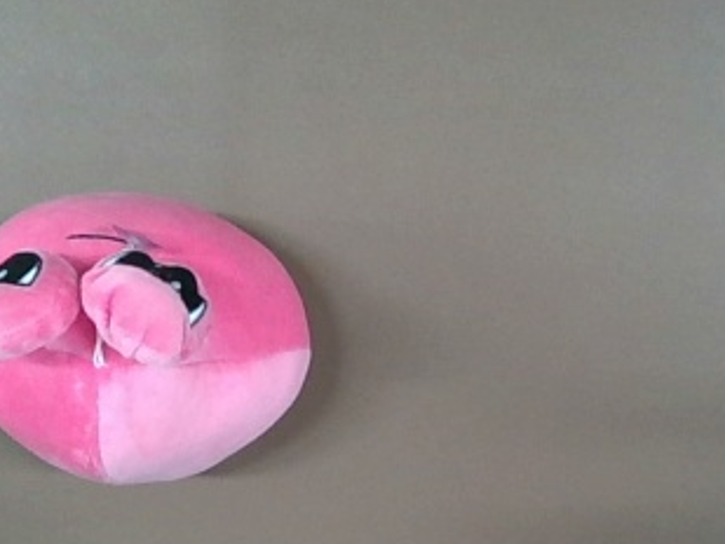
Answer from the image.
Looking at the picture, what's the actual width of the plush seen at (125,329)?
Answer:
Measured across, the plush seen at (125,329) comes to 157 mm.
